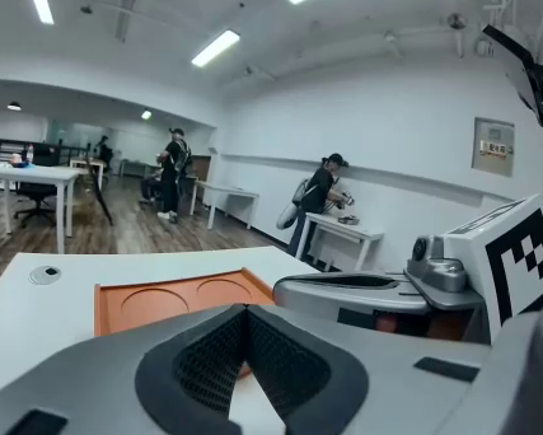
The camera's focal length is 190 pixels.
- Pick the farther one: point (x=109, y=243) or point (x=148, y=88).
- point (x=148, y=88)
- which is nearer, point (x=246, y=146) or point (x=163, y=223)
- point (x=163, y=223)
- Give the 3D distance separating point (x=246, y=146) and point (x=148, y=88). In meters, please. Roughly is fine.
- 2.5 m
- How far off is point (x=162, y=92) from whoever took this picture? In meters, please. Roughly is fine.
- 3.2 m
